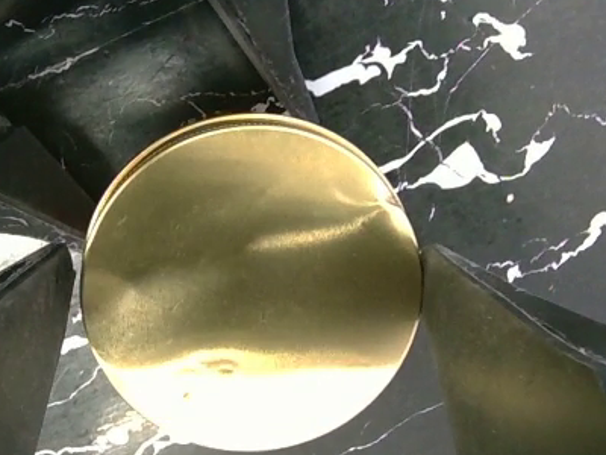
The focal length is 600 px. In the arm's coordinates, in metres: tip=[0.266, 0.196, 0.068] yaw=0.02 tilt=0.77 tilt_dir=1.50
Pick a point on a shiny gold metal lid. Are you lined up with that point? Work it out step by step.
Shiny gold metal lid: at (252, 279)
Spot straight below the gripper: (242, 258)
Error right in the image ≈ 0.001 m
Error up in the image ≈ -0.002 m
Image right, in the arm's axes = (cos(yaw), sin(yaw)) = (cos(0.02), sin(0.02)) = (1.000, 0.020)
Image up, in the arm's axes = (-sin(yaw), cos(yaw)) = (-0.020, 1.000)
Move = error right * image right + error up * image up = 0.001 * (1.000, 0.020) + (-0.002) * (-0.020, 1.000) = (0.001, -0.002) m
Target = tip + move = (0.266, 0.196) + (0.001, -0.002) = (0.267, 0.194) m
Length of the move = sqrt(0.001^2 + (-0.002)^2) = 0.002 m
Lined up (within 0.02 m)? 0.002 < 0.02, so yes
